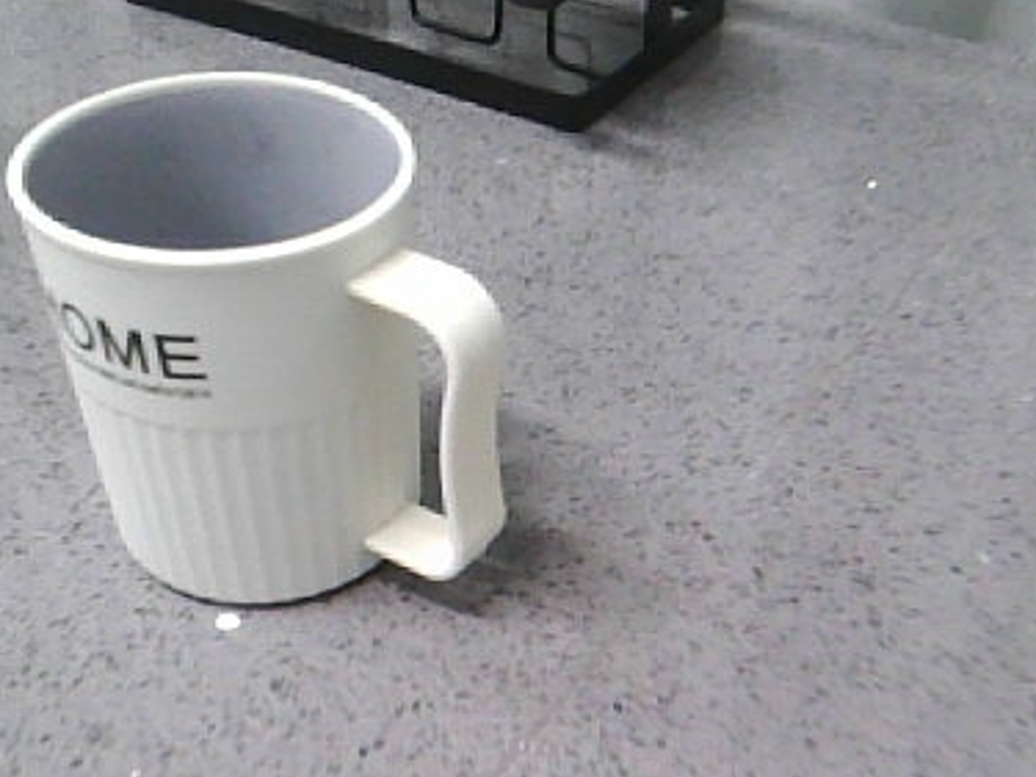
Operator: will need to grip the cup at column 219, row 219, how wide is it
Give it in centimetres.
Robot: approx. 8.6 centimetres
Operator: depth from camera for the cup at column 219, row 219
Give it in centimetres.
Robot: approx. 31.1 centimetres
